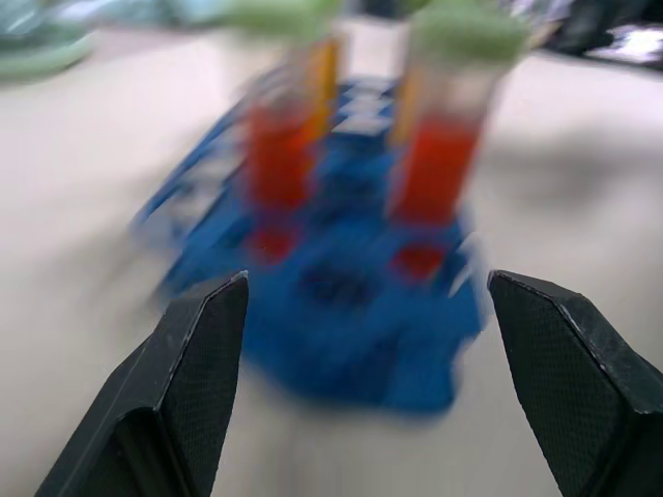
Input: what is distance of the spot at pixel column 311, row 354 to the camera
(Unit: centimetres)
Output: 14.0
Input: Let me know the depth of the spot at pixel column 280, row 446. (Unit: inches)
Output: 5.0
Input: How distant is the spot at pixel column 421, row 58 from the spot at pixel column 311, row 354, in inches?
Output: 4.1
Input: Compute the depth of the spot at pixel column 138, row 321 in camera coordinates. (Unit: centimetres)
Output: 16.5
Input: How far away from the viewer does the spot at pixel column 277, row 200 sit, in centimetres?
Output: 16.5
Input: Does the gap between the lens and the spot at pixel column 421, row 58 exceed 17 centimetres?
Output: No
